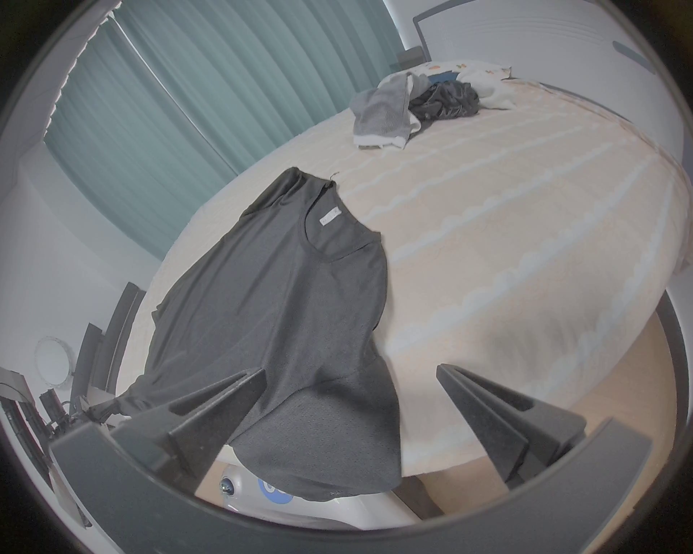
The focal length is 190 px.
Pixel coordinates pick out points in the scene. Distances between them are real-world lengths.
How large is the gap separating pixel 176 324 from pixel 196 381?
0.632ft

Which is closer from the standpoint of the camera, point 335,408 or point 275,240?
point 335,408

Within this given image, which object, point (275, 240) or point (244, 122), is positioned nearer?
point (275, 240)

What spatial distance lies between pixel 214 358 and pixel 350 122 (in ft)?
2.71

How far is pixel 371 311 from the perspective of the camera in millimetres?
148

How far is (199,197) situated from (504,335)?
213.2 centimetres

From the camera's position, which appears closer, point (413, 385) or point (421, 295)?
point (413, 385)

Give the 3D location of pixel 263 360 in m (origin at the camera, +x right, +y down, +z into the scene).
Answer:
(-0.083, 0.084, 0.170)

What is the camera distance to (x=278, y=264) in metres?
0.25

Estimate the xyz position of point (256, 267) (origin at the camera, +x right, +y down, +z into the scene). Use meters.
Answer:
(-0.139, -0.015, 0.274)

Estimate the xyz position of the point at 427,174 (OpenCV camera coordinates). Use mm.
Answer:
(112, -141, 226)

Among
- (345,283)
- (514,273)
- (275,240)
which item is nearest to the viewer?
(514,273)

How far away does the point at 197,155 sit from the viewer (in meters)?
1.13

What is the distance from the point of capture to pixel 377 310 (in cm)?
14.6

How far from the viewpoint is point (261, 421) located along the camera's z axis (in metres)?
0.13

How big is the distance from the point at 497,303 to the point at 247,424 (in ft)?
0.78

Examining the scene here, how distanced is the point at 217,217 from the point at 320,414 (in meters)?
0.78

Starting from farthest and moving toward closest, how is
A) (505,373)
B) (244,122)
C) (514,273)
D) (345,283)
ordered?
(244,122) → (345,283) → (514,273) → (505,373)

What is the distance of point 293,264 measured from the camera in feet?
0.77

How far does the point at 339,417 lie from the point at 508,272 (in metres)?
0.17

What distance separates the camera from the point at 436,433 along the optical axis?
0.290ft

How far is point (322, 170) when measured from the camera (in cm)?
38.9

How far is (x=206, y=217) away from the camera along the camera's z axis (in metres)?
0.78
